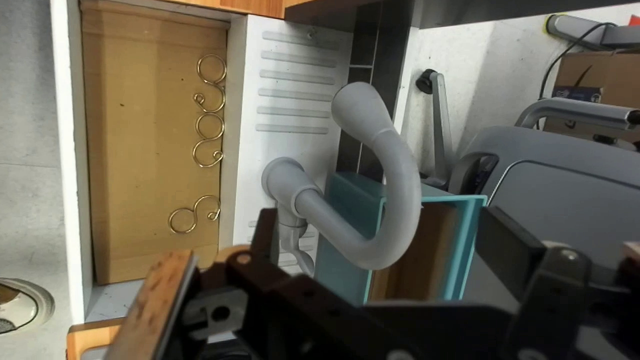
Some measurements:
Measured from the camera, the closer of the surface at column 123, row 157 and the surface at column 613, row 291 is the surface at column 613, row 291.
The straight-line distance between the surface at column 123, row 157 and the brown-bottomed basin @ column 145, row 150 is 0.026 m.
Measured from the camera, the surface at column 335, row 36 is 0.407 m away.
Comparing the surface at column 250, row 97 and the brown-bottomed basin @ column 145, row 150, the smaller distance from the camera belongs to the surface at column 250, row 97.
